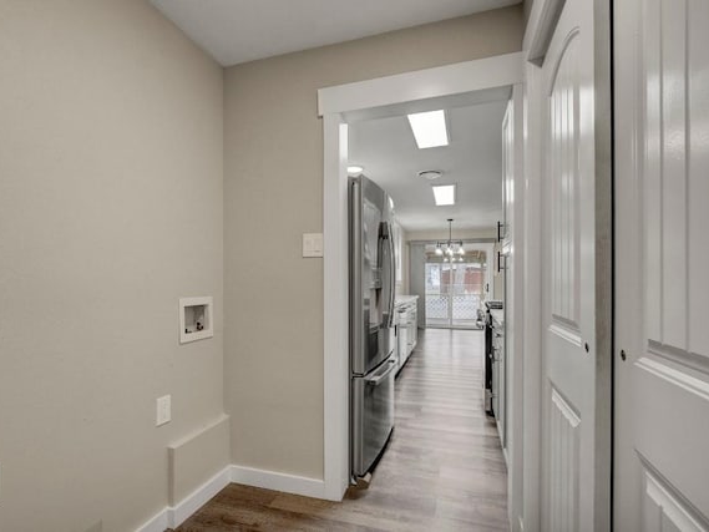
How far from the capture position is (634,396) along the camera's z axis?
30.8 inches

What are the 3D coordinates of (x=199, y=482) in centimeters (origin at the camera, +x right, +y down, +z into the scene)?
(-82, 115, 195)

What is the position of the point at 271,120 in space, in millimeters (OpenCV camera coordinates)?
(-487, -846, 2155)

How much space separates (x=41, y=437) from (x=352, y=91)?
2001 millimetres

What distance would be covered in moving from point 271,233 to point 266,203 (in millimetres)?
178

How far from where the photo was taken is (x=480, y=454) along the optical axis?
2601 millimetres

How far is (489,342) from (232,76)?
119 inches

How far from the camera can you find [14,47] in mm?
1178

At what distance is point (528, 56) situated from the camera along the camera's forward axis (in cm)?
157

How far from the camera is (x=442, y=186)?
16.6ft

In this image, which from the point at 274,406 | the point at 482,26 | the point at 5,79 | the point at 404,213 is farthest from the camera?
the point at 404,213

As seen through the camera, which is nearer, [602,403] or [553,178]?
[602,403]

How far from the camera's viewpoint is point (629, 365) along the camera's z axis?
2.65 ft

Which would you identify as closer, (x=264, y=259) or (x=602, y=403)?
(x=602, y=403)

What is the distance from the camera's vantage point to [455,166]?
4175 millimetres

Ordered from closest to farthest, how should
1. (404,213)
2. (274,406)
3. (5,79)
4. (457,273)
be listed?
(5,79)
(274,406)
(404,213)
(457,273)

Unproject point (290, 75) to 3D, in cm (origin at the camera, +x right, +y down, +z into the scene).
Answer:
(-37, -109, 212)

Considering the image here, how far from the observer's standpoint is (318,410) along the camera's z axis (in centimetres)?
206

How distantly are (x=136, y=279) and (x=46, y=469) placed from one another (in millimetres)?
749

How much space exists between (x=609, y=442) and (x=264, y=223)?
1.82 metres

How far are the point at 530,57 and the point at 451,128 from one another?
162 cm

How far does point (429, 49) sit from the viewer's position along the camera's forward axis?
189cm

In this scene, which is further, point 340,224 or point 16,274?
point 340,224
